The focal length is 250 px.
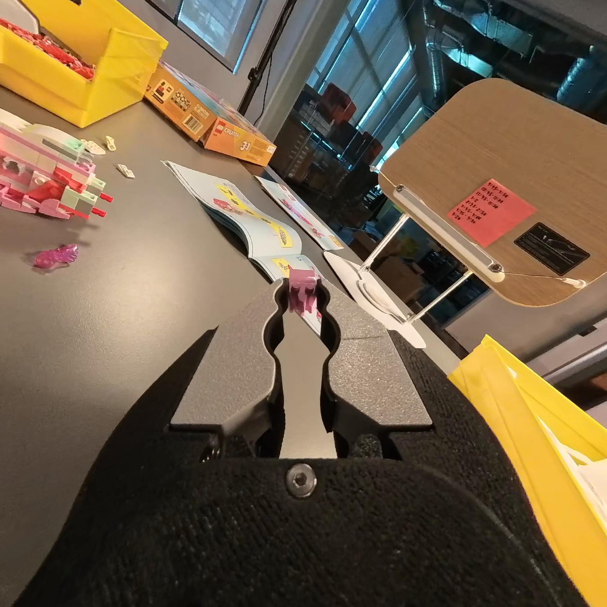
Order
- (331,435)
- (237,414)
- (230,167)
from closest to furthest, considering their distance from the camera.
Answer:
(237,414), (331,435), (230,167)

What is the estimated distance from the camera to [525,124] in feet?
1.226

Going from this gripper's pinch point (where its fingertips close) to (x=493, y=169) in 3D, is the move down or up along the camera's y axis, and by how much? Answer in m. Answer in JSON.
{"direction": "up", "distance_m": 0.187}

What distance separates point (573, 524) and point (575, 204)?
0.383 metres

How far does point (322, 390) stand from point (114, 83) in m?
0.416

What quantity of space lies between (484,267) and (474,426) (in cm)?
35.9

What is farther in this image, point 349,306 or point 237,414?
point 349,306

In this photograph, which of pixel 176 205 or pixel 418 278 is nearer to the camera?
pixel 176 205

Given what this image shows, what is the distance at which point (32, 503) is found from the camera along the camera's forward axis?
0.091 meters

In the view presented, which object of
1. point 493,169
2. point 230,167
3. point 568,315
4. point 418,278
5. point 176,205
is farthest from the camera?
point 568,315

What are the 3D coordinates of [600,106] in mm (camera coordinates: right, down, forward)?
(3256, -2157, 2792)

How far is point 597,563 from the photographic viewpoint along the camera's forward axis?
115 mm

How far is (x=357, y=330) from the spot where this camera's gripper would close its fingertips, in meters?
0.066

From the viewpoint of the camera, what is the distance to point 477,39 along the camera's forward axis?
309.2cm

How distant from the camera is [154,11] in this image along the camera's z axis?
217.0cm

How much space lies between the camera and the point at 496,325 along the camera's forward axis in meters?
3.444

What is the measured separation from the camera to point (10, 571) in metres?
0.080

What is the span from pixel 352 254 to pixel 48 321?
57.4 centimetres

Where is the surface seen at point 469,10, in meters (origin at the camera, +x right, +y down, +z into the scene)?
(1.762, -3.122, 2.711)

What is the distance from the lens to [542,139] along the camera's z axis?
0.361m

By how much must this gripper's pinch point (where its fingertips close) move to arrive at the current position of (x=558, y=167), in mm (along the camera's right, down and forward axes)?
(348, -172, 194)

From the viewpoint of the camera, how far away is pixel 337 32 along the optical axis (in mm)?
3391

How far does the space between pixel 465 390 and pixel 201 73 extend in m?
3.739

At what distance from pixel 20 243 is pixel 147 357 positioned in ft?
0.335

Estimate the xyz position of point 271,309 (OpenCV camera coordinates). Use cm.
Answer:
(-1.3, 0.3, 10.7)

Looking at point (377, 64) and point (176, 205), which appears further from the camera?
point (377, 64)

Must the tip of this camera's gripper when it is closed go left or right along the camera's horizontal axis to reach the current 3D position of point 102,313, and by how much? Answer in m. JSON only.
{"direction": "left", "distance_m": 0.121}
